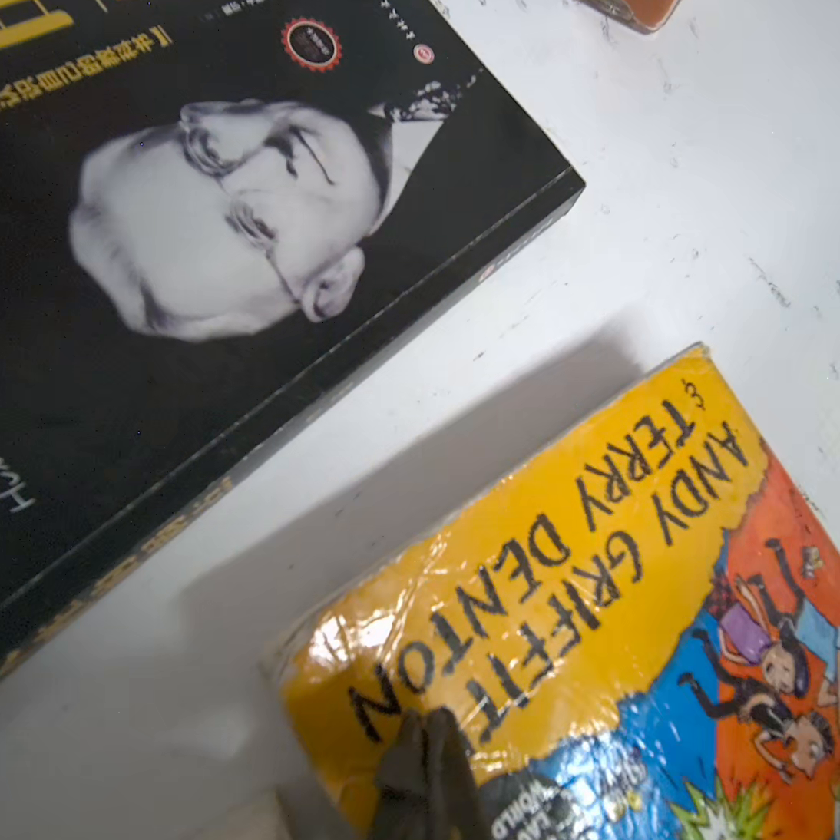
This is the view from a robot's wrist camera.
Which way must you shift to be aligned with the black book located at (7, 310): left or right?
Left.

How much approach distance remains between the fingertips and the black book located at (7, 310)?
0.034 m.

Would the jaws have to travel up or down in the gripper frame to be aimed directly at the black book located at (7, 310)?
Up.

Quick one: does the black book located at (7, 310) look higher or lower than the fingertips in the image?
Higher.

